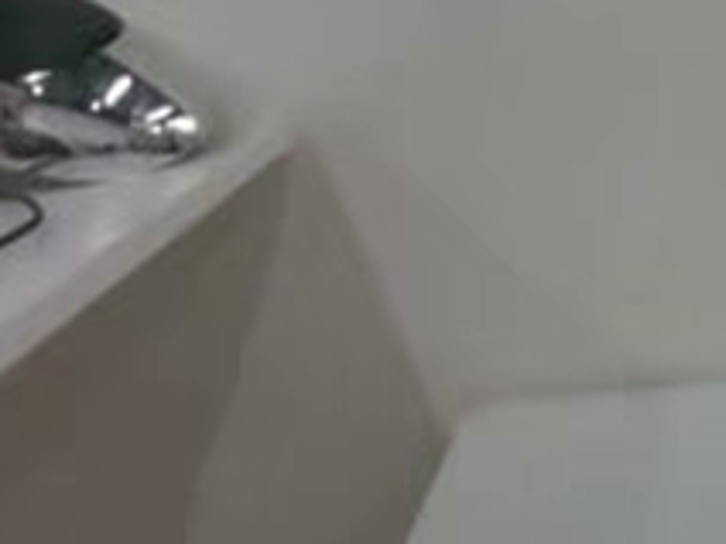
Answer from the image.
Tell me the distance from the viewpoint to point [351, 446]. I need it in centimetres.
about 80.8 centimetres
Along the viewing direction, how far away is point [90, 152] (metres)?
about 0.698 metres
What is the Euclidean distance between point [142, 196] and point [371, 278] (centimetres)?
about 18.1 centimetres
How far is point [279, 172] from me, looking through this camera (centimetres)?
about 74.7 centimetres
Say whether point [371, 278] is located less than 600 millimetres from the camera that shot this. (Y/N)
N
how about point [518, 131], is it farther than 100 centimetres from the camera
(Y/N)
N
